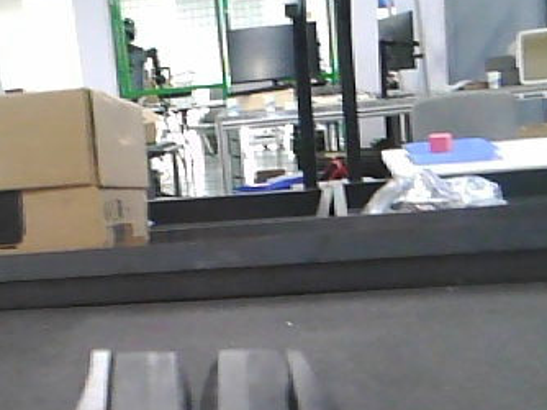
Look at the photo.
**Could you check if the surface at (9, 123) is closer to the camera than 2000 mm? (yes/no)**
yes

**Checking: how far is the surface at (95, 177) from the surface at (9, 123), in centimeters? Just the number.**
13.6

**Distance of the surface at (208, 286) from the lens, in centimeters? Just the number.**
103.1

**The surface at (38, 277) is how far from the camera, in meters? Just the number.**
1.045

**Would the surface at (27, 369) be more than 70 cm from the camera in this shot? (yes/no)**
yes

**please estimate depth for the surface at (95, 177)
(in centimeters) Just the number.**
105.4

